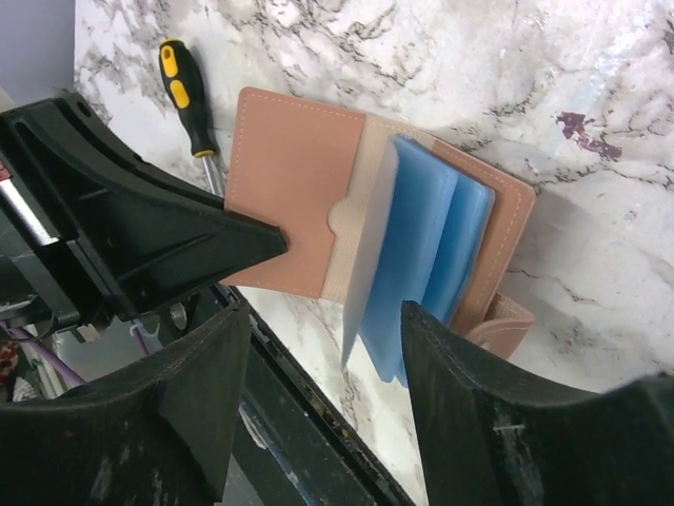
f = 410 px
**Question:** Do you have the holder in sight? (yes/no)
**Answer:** yes

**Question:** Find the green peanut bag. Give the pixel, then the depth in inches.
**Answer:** no green peanut bag visible

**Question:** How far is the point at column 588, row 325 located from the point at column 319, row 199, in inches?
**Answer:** 5.1

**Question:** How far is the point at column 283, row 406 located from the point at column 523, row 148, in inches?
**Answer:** 9.7

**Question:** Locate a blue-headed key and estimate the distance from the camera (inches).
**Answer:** not in frame

